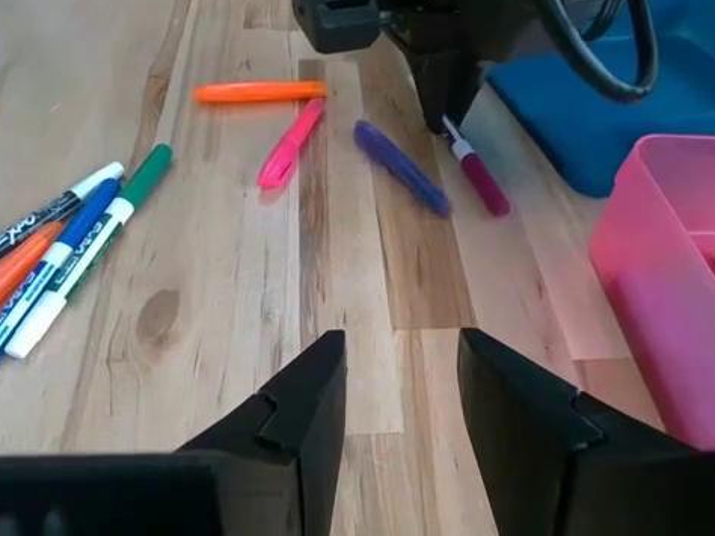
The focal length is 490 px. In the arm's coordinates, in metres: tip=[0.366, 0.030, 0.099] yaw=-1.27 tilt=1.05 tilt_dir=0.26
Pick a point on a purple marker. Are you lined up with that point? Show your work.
Purple marker: pixel (400, 168)
Going straight down, the gripper lands at: (370, 484)
Gap right in the image: about 0.020 m
Gap up in the image: about 0.179 m
Image right, in the arm's axes = (cos(yaw), sin(yaw)) = (cos(-1.27), sin(-1.27)) = (0.296, -0.955)
Image up, in the arm's axes = (-sin(yaw), cos(yaw)) = (0.955, 0.296)
Move = gap right * image right + gap up * image up = 0.020 * (0.296, -0.955) + 0.179 * (0.955, 0.296) = (0.177, 0.034) m
Goal = tip + move = (0.366, 0.030) + (0.177, 0.034) = (0.543, 0.064) m
Length of the move = sqrt(0.177^2 + 0.034^2) = 0.180 m
Lined up (within 0.02 m)? 0.180 >= 0.02, so no
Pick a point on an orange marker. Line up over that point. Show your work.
Orange marker: pixel (260, 92)
Going straight down, the gripper lands at: (370, 484)
Gap right in the image: about -0.072 m
Gap up in the image: about 0.238 m
Image right, in the arm's axes = (cos(yaw), sin(yaw)) = (cos(-1.27), sin(-1.27)) = (0.296, -0.955)
Image up, in the arm's axes = (-sin(yaw), cos(yaw)) = (0.955, 0.296)
Move = gap right * image right + gap up * image up = -0.072 * (0.296, -0.955) + 0.238 * (0.955, 0.296) = (0.206, 0.139) m
Goal = tip + move = (0.366, 0.030) + (0.206, 0.139) = (0.572, 0.169) m
Length of the move = sqrt(0.206^2 + 0.139^2) = 0.249 m
Lined up already (within 0.02 m)? 0.249 >= 0.02, so no
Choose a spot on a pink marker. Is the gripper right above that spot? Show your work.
Pink marker: pixel (288, 141)
Going straight down, the gripper lands at: (370, 484)
Gap right in the image: about -0.049 m
Gap up in the image: about 0.192 m
Image right, in the arm's axes = (cos(yaw), sin(yaw)) = (cos(-1.27), sin(-1.27)) = (0.296, -0.955)
Image up, in the arm's axes = (-sin(yaw), cos(yaw)) = (0.955, 0.296)
Move = gap right * image right + gap up * image up = -0.049 * (0.296, -0.955) + 0.192 * (0.955, 0.296) = (0.169, 0.104) m
Goal = tip + move = (0.366, 0.030) + (0.169, 0.104) = (0.535, 0.134) m
Length of the move = sqrt(0.169^2 + 0.104^2) = 0.198 m
Lined up (within 0.02 m)? 0.198 >= 0.02, so no
